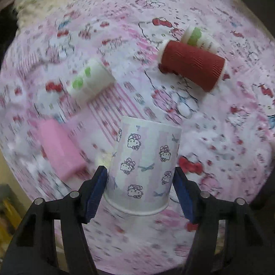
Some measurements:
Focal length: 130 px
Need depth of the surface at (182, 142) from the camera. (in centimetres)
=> ~24.6 cm.
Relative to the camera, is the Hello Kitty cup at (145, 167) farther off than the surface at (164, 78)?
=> No.
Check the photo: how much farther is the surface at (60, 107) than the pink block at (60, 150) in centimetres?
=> ~5.4 cm.
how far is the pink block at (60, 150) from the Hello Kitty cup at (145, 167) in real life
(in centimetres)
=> ~18.2 cm.
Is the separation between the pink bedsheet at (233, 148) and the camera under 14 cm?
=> No.
